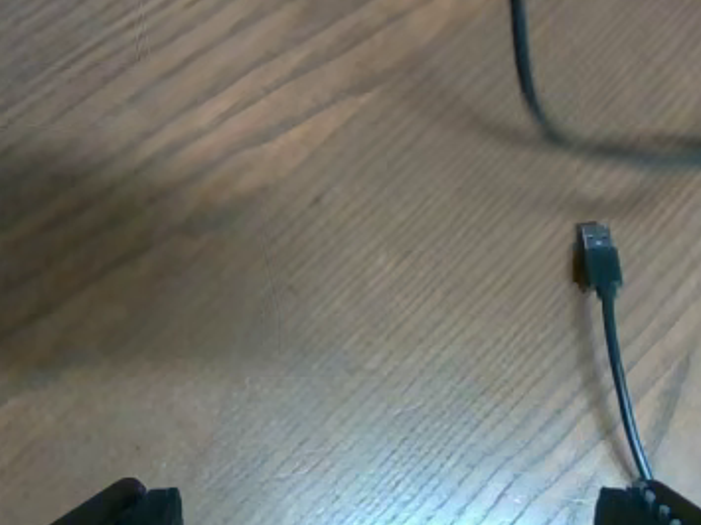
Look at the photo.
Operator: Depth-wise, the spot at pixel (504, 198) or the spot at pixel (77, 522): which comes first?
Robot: the spot at pixel (77, 522)
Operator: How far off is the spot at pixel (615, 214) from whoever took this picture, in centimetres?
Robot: 28.8 cm
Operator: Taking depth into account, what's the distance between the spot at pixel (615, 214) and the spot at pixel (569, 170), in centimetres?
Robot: 2.9 cm
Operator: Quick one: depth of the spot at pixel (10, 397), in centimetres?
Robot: 23.5 cm
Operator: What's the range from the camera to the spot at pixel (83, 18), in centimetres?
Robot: 27.1 cm
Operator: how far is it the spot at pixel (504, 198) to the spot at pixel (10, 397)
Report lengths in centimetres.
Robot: 21.0 cm
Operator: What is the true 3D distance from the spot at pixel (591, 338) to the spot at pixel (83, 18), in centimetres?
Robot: 25.1 cm
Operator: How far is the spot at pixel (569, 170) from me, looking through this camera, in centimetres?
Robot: 28.9 cm
